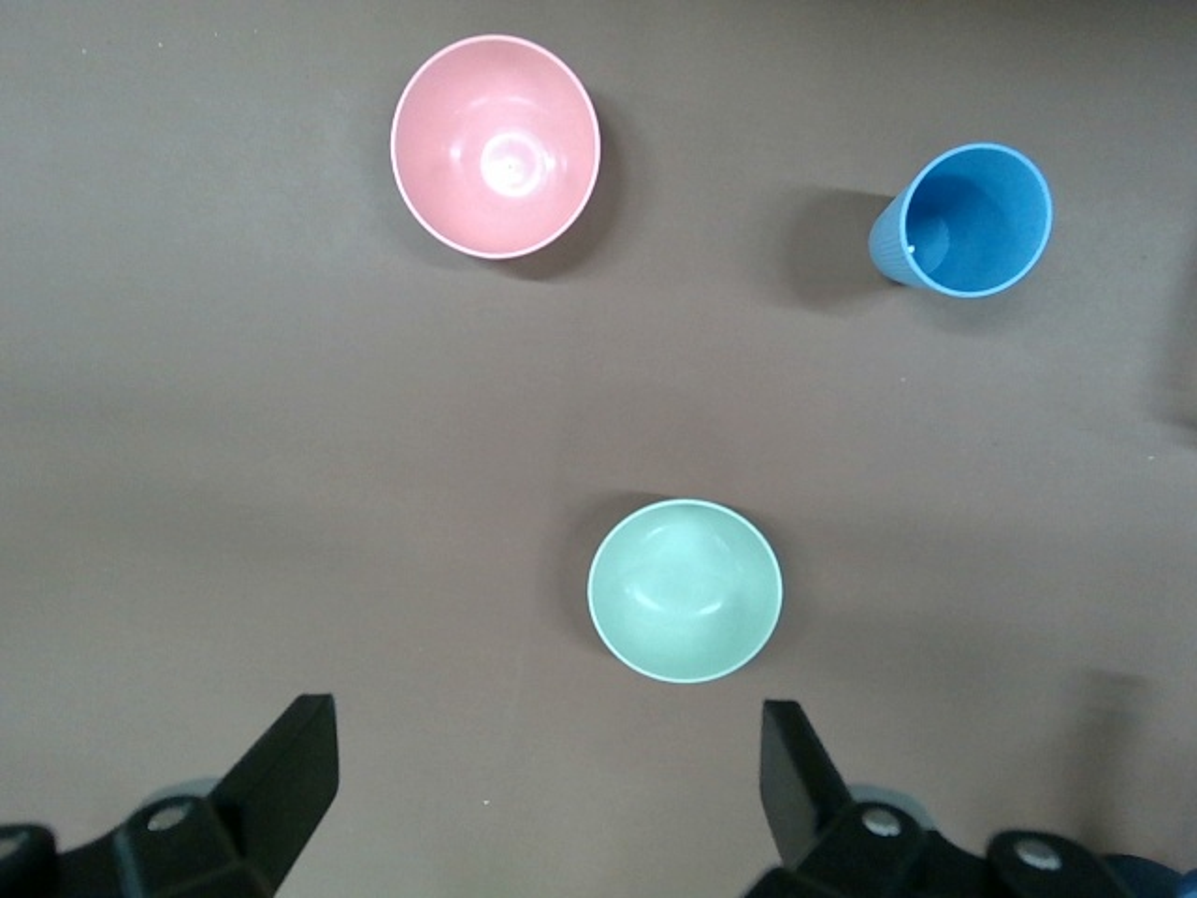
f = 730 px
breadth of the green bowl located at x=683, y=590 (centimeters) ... 13.7
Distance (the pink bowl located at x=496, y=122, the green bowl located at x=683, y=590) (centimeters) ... 36.4
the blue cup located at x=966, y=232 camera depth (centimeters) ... 47.7
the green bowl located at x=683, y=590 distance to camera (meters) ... 0.555
